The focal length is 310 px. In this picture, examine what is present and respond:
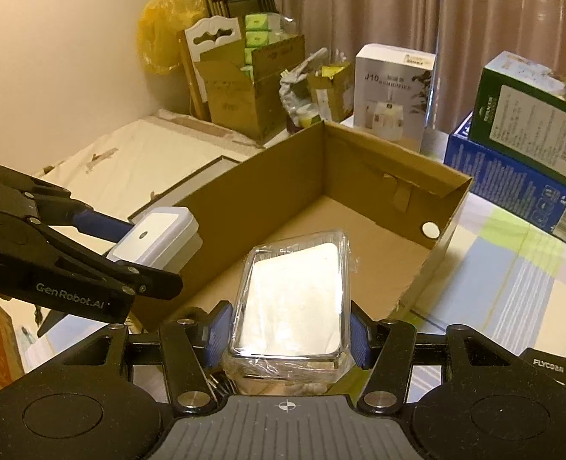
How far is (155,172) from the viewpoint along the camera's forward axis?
1.10 m

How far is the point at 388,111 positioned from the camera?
51.3 centimetres

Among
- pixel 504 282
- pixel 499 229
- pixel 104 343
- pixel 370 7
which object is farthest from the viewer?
pixel 370 7

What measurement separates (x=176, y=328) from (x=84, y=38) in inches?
62.66

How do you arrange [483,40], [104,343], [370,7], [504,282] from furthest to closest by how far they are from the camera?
1. [370,7]
2. [483,40]
3. [504,282]
4. [104,343]

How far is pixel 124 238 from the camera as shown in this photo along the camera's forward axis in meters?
0.21

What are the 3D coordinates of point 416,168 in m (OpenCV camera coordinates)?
(0.153, -0.071, 0.339)

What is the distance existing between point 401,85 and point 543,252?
357 mm

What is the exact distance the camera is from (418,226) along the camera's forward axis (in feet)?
1.27

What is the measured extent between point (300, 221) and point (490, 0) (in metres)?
1.31

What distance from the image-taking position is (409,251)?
395 millimetres

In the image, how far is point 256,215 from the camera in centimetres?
39.4

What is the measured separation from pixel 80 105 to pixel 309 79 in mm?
1079

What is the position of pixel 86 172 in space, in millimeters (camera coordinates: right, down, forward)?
(-843, -246, 1169)

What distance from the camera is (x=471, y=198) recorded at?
0.47m

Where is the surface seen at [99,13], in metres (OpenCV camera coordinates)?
(-0.854, -1.003, 1.038)

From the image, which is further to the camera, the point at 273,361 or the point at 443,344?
the point at 273,361

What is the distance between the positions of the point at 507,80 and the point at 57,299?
522 millimetres

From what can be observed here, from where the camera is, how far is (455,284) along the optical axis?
35.5 cm

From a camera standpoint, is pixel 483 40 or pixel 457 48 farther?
pixel 457 48

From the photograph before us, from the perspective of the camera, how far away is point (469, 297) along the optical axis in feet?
1.11

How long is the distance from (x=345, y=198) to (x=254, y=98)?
811 millimetres

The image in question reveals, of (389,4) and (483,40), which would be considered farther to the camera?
(389,4)
